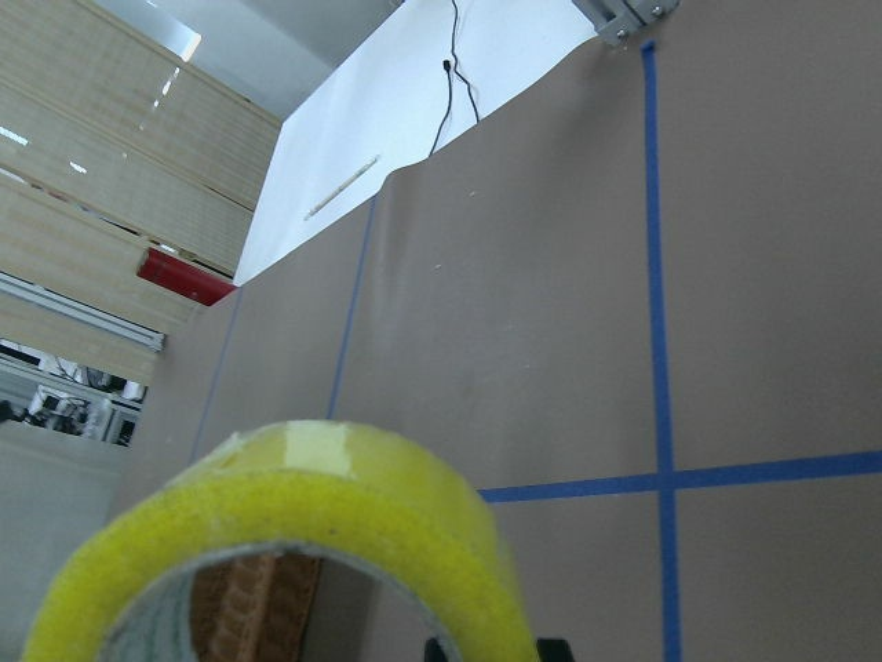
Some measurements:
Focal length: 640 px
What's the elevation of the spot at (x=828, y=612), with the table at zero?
Approximately 0 millimeters

